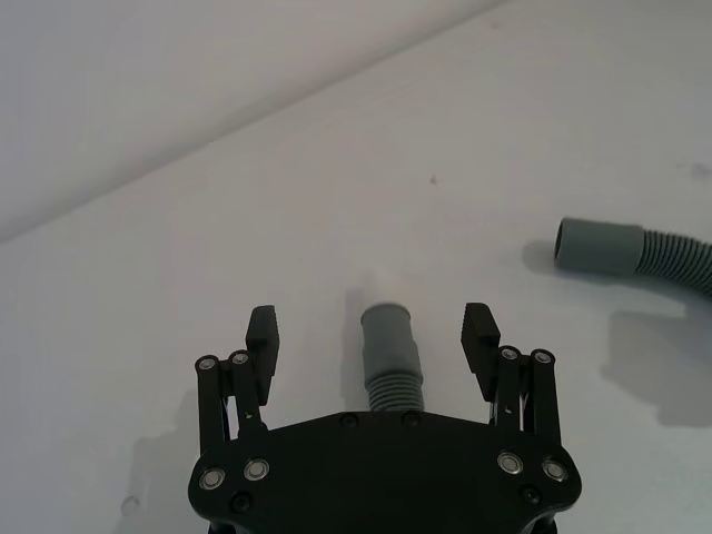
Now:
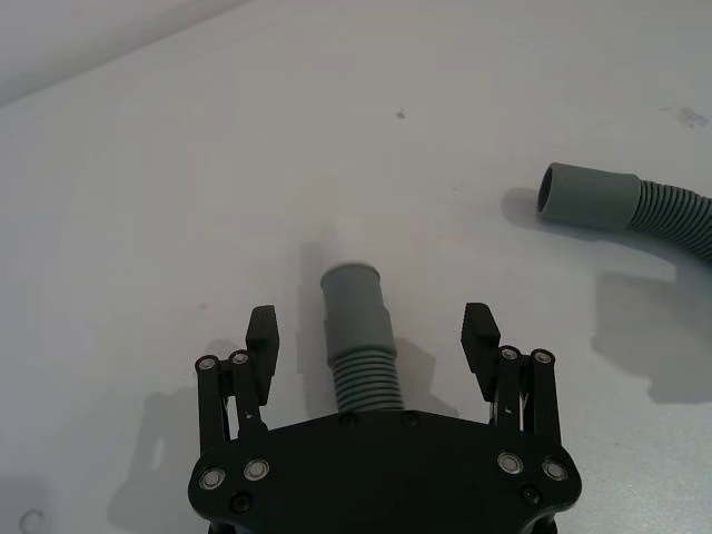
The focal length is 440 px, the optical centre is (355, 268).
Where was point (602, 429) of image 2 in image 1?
[609, 447]
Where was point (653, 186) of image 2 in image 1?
[657, 235]
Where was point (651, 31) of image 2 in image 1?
[669, 94]
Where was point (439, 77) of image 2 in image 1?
[466, 148]
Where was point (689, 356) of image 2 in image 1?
[698, 386]
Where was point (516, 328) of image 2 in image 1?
hidden
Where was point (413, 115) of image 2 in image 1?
[442, 182]
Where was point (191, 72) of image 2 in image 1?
[261, 157]
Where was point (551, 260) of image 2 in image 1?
[564, 302]
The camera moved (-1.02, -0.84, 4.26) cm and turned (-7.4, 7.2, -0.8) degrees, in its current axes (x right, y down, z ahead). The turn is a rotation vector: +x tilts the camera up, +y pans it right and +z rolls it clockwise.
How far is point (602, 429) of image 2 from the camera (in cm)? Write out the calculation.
In image 1: (609, 447)
Lens distortion: small
With the camera's turn undone = (609, 447) rotated by (7.4, -7.2, 0.8) degrees = (530, 378)
Disparity in x = 530 - 602 = -72 px
Pixels from centre = 530 - 355 = 175 px
Depth = (focal length * move right - pixels from centre * move ahead) / disparity = (440 * (-1.02) - 175 * 4.26) / (-72) = (-448.8 - 745.5) / (-72) = -1194.3 / (-72) = 16.6 cm
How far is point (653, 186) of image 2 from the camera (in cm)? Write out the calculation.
In image 1: (657, 235)
Lens distortion: small
With the camera's turn undone = (657, 235) rotated by (7.4, -7.2, 0.8) degrees = (587, 185)
Disparity in x = 587 - 653 = -66 px
Pixels from centre = 587 - 355 = 232 px
Depth = (focal length * move right - pixels from centre * move ahead) / disparity = (440 * (-1.02) - 232 * 4.26) / (-66) = (-448.8 - 988.32) / (-66) = -1437.12 / (-66) = 21.8 cm
